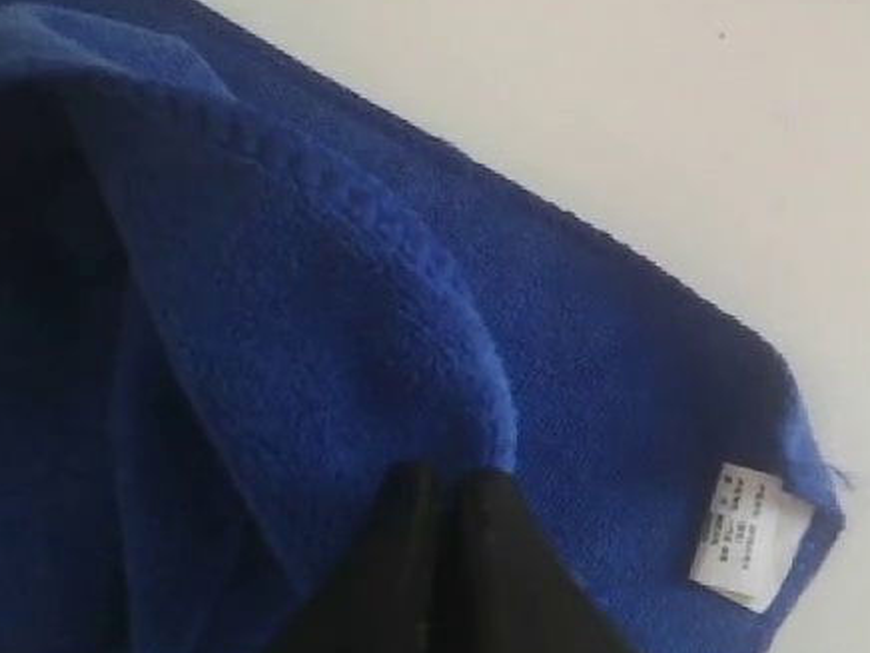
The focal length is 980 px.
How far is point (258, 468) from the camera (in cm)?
13.3
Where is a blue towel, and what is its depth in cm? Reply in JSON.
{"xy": [68, 284], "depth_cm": 20.1}
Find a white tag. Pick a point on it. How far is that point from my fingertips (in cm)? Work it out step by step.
Where the fingertips would meet: at (440, 540), depth ≈ 12.0 cm
White tag: at (755, 524), depth ≈ 20.0 cm
Forward = object depth − fingertip depth = 20.0 − 12.0 = 8.0 cm
Right of the fingertips ≈ 6.3 cm
Down from the fingertips ≈ 1.8 cm
Straight-line distance = √(forward² + right² + down²) = √(8.0² + 6.3² + 1.8²) = 10.3 cm
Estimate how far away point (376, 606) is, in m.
0.084
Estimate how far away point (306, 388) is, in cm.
13.4
